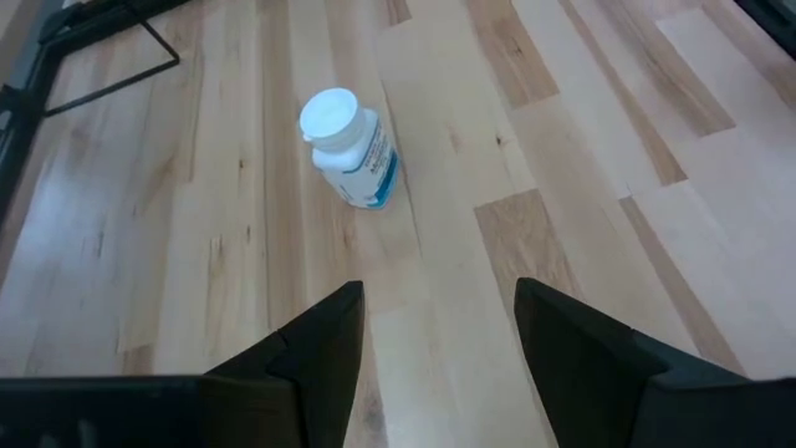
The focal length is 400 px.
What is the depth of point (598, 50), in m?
0.314
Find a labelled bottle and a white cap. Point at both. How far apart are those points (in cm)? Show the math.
Labelled bottle: pixel (355, 156), depth ≈ 25.8 cm
White cap: pixel (332, 117), depth ≈ 24.6 cm
Difference in the image plane ≈ 2.5 cm
Depth difference = 25.8 − 24.6 = 1.2 cm
Distance = √(difference in the image plane² + depth difference²) = √(2.5² + 1.2²) = 2.8 cm
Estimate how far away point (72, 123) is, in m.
0.485
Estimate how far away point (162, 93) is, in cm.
45.9
